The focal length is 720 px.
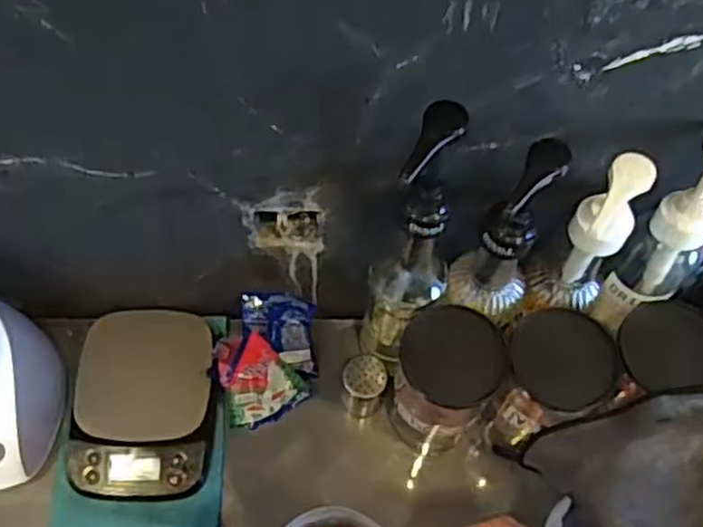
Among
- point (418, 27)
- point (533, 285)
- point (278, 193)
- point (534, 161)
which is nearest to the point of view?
point (418, 27)

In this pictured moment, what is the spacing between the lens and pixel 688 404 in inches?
23.71

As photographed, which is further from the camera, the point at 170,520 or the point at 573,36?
the point at 170,520

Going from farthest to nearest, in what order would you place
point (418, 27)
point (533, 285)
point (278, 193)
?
point (533, 285), point (278, 193), point (418, 27)

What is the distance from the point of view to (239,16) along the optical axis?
17.47 inches

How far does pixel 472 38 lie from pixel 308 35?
0.345 feet

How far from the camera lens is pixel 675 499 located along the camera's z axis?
541 mm

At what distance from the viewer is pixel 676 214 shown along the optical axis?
23.45 inches

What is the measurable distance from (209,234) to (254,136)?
6.28 inches

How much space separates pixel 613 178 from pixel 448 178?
0.424 ft

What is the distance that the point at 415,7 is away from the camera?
0.442 m

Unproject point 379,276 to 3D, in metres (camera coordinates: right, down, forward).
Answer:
(0.025, 0.012, 0.662)

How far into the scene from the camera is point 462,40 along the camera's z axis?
1.537ft

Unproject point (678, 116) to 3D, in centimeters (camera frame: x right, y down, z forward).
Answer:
(23.6, -10.7, 53.7)

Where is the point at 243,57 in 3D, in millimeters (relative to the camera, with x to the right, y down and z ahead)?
(-72, -137, 473)

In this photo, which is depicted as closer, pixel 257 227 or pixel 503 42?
pixel 503 42

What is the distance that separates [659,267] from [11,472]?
64.3cm

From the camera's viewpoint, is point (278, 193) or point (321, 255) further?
point (321, 255)

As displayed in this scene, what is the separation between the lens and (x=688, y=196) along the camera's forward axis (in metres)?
0.583

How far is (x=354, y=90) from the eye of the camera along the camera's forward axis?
502mm

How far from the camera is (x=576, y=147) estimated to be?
0.561 m

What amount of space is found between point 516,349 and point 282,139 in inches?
11.01

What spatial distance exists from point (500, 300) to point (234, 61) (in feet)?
1.114
